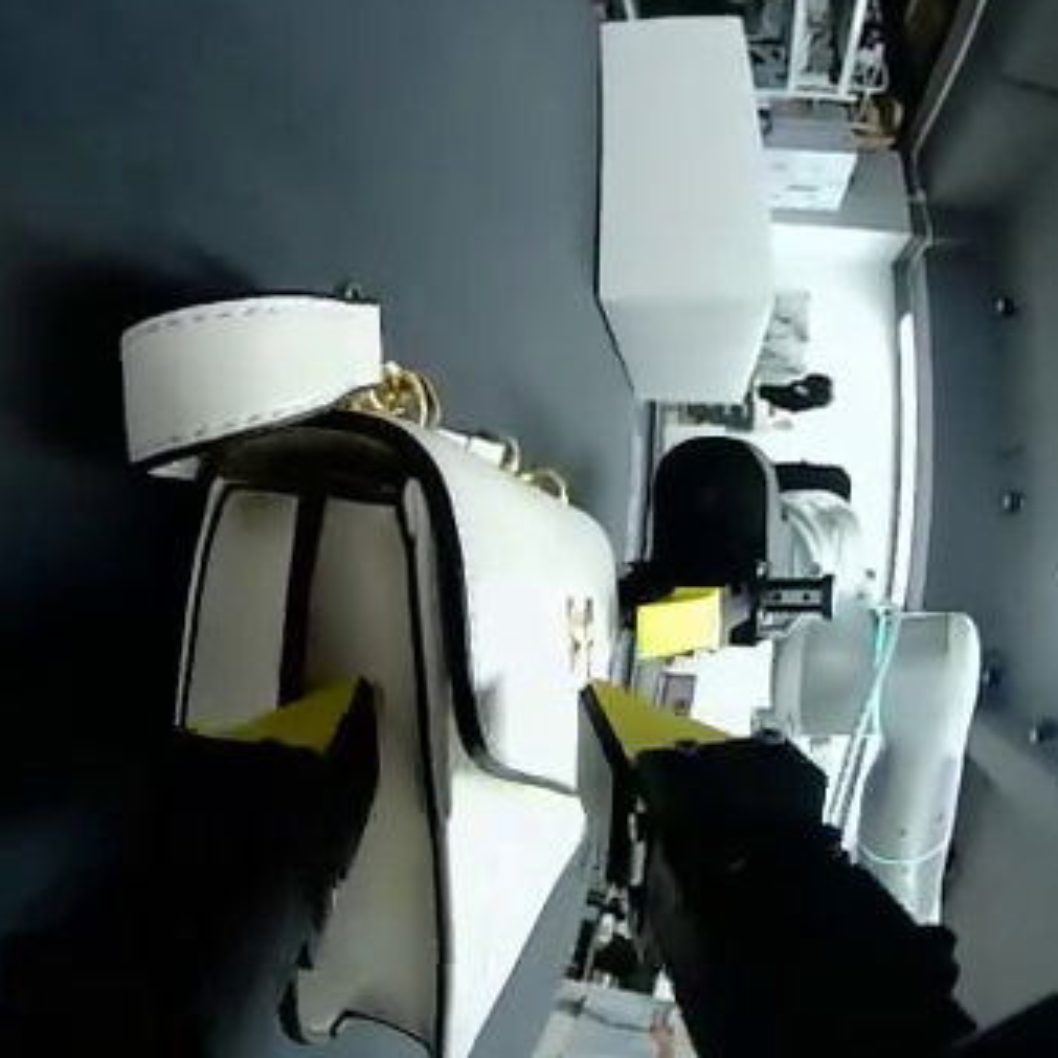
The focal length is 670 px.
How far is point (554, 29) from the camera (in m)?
0.382
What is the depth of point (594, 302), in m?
0.537
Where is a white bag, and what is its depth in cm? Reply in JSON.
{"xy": [381, 547], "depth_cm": 11.1}
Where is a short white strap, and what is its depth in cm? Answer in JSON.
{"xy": [227, 368], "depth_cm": 8.8}
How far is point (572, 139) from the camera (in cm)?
44.0
